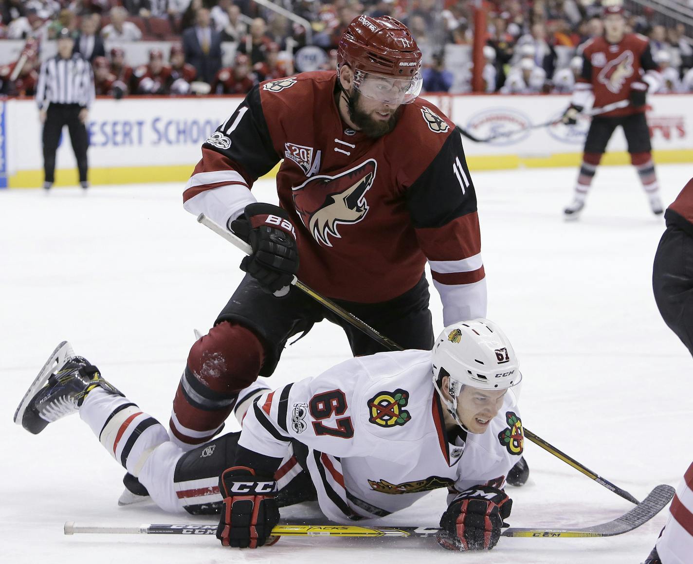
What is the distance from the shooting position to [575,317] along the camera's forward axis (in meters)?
8.77

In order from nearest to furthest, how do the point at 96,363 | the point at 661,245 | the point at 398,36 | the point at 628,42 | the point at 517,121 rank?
the point at 661,245 → the point at 398,36 → the point at 96,363 → the point at 628,42 → the point at 517,121

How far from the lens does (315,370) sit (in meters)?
6.95

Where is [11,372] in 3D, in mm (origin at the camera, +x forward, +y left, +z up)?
(6781, 1120, -305)

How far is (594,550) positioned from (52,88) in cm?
1269

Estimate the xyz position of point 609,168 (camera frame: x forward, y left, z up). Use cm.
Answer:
(2322, -301, 131)

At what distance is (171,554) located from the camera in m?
4.07

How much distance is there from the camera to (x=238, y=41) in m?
21.4

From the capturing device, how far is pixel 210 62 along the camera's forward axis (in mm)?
20344

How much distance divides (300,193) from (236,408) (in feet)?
1.94

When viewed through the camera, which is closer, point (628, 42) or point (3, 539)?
point (3, 539)

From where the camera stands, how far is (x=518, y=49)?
81.2 ft

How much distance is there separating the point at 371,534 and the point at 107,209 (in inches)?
437

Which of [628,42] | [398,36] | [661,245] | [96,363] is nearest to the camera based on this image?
[661,245]

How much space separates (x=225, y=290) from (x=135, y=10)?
40.8ft

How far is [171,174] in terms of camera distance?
18875mm

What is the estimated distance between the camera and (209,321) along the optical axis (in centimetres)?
844

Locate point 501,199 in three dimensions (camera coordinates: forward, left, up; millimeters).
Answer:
(17203, -1312, 699)

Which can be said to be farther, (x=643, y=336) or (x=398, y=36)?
(x=643, y=336)

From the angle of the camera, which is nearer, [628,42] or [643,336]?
[643,336]

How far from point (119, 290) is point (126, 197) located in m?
7.02

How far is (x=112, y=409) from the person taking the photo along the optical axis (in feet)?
16.2

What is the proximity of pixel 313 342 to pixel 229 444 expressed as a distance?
325 cm
